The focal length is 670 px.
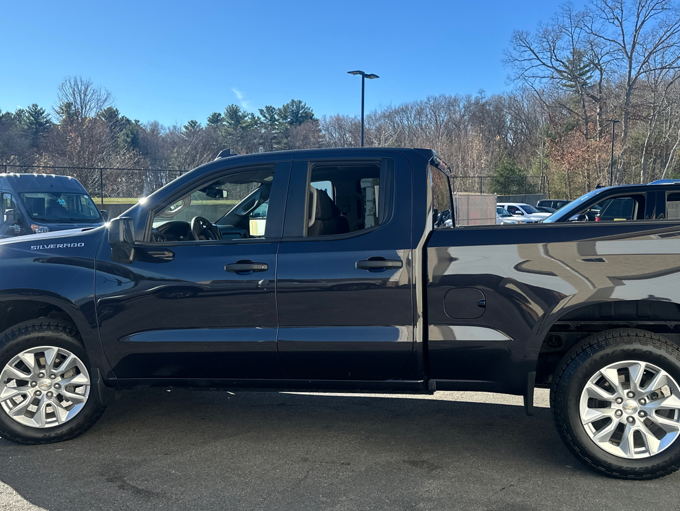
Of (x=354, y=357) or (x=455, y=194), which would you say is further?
(x=455, y=194)

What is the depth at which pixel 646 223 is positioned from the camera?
376cm

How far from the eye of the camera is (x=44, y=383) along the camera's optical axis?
4.52 m

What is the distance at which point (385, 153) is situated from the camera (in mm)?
4321

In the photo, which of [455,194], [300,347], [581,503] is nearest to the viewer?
[581,503]

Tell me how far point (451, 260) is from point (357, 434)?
155 centimetres

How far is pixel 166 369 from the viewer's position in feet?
14.4

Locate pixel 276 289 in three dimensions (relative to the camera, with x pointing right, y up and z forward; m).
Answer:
(-0.39, -0.21, 4.14)

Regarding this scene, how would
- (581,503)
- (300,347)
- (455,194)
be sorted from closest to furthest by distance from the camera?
(581,503)
(300,347)
(455,194)

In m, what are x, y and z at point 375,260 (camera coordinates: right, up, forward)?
(0.22, -0.03, 4.02)

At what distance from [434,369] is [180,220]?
6.35 feet

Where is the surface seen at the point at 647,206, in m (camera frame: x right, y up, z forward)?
(3.82, 0.61, 8.16)

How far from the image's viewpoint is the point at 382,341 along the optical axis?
13.2 feet

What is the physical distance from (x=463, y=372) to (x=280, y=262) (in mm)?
1309

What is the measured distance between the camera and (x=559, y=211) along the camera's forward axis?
910 centimetres

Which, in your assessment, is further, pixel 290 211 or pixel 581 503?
pixel 290 211

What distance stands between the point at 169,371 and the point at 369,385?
131 centimetres

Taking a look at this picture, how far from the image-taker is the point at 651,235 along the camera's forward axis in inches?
146

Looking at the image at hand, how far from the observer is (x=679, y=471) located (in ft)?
12.8

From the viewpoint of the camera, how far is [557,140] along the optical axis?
183ft

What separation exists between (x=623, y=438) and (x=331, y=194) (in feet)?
7.65

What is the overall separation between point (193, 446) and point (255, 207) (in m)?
1.65

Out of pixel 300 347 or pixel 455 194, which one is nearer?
pixel 300 347
